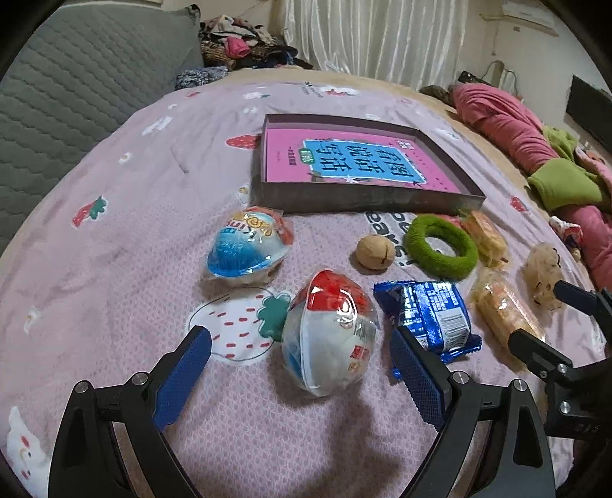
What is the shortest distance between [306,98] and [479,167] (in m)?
0.456

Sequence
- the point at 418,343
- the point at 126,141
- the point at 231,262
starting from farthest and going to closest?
the point at 126,141 → the point at 231,262 → the point at 418,343

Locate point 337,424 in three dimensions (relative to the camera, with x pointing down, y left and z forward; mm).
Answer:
(94, -21, 113)

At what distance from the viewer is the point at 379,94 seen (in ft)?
2.278

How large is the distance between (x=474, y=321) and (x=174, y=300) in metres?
0.240

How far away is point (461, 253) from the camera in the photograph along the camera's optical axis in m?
0.200

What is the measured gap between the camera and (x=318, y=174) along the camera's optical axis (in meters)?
0.283

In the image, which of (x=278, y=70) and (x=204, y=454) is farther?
(x=278, y=70)

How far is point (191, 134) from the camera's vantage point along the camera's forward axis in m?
0.348

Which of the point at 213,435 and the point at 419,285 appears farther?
the point at 419,285

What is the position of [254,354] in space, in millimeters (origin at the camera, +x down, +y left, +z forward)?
(57, 29, 138)

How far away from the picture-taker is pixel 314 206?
242 millimetres

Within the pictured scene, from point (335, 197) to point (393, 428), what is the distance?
21.1cm

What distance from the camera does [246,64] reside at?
3.992ft

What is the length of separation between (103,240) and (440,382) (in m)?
0.290

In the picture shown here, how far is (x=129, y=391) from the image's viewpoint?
56mm

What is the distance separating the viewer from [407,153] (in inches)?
14.14
